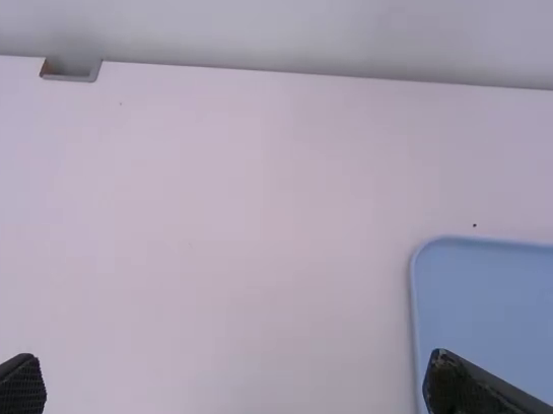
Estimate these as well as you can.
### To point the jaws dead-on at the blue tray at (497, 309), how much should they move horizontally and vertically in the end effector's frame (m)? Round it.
right: 0.21 meters, down: 0.12 meters

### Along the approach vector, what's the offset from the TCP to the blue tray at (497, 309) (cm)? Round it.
19 centimeters

